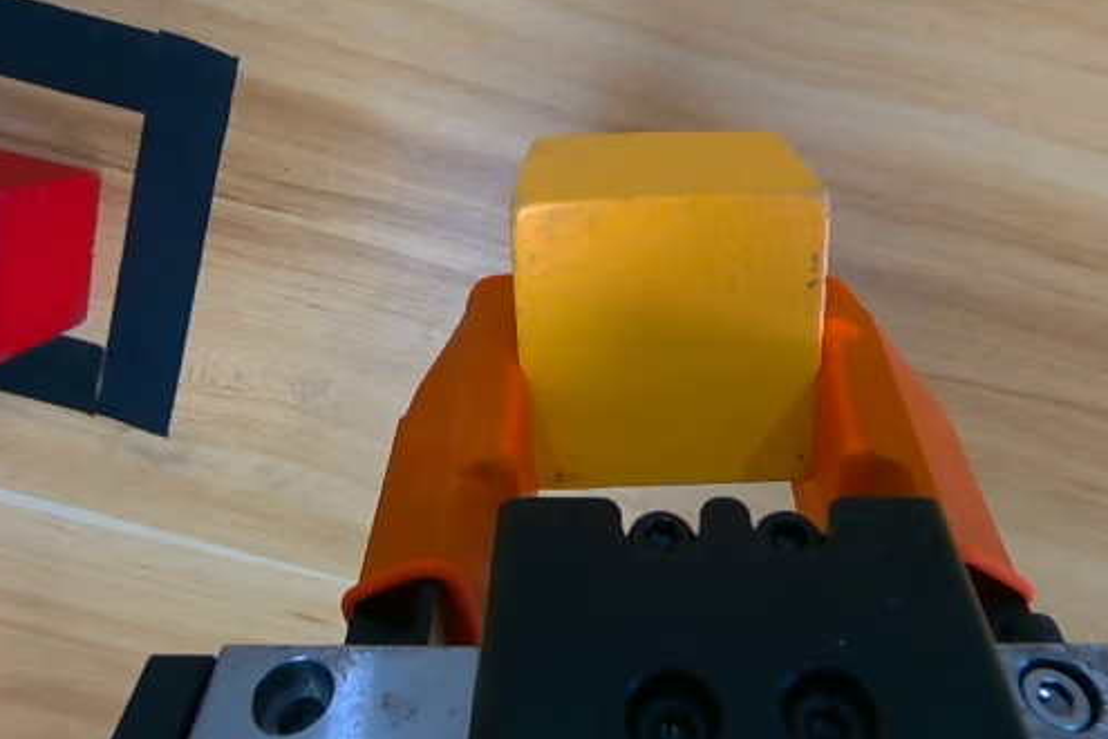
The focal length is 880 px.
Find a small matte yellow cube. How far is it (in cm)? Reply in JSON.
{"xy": [672, 251], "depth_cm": 10.7}
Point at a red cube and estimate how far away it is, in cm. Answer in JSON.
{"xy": [1, 222], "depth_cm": 18.5}
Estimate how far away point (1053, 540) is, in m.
0.236
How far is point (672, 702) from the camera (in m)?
0.067
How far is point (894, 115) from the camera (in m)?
0.212
